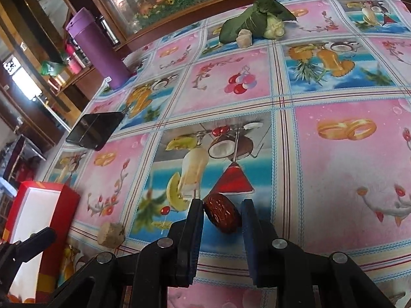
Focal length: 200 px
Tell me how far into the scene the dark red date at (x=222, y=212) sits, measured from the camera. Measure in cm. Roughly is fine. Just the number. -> 12
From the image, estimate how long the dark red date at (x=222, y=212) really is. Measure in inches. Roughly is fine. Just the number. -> 1
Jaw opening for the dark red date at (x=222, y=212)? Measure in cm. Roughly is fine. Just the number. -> 2
